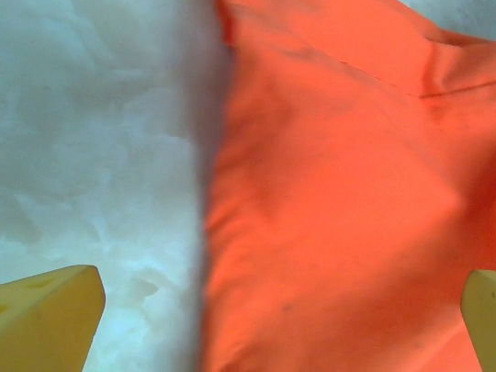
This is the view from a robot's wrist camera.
With the gripper as reference, the orange cloth at pixel <399, 156> sits to the right.
The orange cloth at pixel <399, 156> has a depth from the camera of 24.7 centimeters.
